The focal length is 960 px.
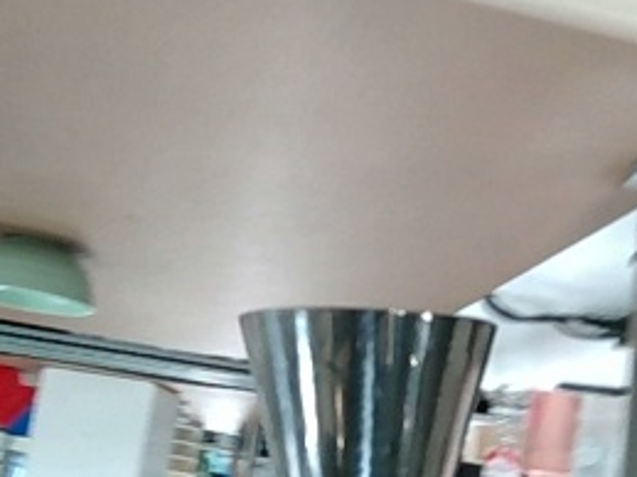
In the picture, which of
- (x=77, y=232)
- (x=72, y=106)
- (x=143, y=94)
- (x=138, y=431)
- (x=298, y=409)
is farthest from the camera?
(x=138, y=431)

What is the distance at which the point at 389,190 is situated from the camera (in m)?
0.634

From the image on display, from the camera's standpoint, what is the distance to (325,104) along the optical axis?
511 mm

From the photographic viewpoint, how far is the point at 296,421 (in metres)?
0.143

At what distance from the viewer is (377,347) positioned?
0.139 meters

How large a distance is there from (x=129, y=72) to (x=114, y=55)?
0.76 inches

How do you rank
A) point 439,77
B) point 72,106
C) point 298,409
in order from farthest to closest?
point 72,106, point 439,77, point 298,409

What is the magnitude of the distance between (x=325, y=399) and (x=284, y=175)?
19.92 inches

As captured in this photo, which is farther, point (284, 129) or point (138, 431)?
point (138, 431)

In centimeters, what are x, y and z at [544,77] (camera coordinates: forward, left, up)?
(43.3, -10.4, 7.3)

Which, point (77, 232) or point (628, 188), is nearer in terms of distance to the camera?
point (628, 188)

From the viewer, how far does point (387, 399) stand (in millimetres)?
139

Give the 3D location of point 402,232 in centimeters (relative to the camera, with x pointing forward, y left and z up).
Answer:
(72.5, -6.5, 0.4)

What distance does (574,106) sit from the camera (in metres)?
0.456

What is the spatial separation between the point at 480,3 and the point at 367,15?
0.053 metres

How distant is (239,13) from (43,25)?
0.355ft

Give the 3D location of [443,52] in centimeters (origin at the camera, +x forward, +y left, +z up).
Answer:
(43.0, -5.7, 8.3)

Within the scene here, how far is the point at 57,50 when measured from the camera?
500 millimetres

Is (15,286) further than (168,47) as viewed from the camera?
Yes

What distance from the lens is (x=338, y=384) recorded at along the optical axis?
14.0 cm

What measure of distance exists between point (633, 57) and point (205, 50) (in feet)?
0.661

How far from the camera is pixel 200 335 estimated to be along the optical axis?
146.3cm

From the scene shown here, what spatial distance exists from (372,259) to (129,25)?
0.410 m
